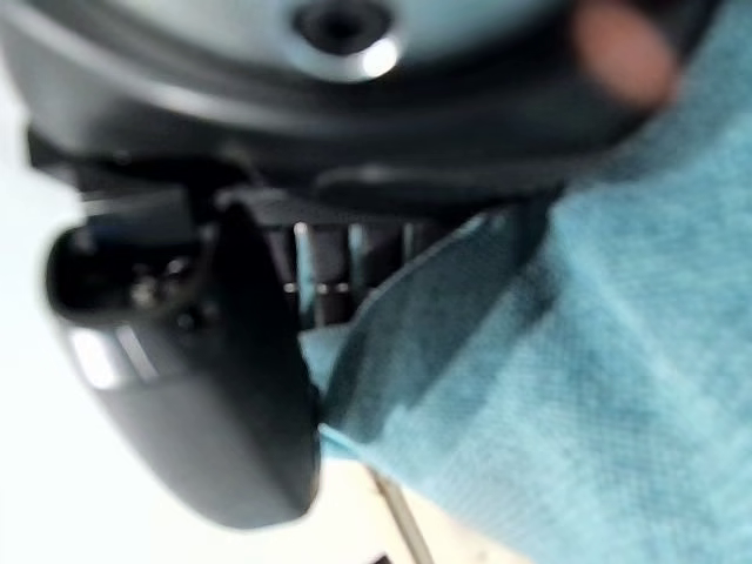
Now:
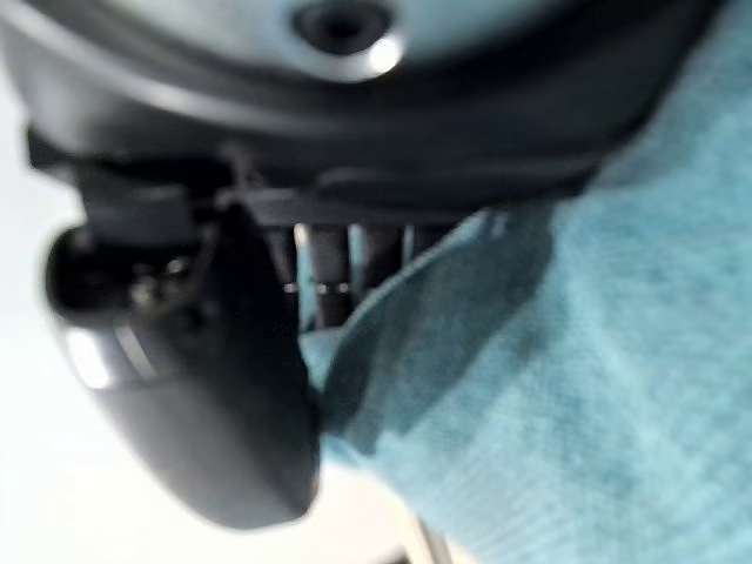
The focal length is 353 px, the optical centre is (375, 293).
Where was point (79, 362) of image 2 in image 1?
on the gripper
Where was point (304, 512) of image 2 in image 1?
on the gripper
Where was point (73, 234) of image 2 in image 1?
on the gripper
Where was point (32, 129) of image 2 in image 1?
on the gripper
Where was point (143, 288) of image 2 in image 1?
on the gripper
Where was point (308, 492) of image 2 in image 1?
on the gripper
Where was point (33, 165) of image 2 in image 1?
on the gripper
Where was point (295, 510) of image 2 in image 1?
on the gripper
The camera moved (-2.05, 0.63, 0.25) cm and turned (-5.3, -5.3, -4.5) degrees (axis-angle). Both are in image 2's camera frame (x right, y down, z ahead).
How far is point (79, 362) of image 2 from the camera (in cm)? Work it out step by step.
Match in image 1: it moves with the camera, so can't triangulate
Estimated depth ~ 5.6 cm
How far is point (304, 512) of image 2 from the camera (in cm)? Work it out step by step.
Match in image 1: it moves with the camera, so can't triangulate
Estimated depth ~ 9.4 cm
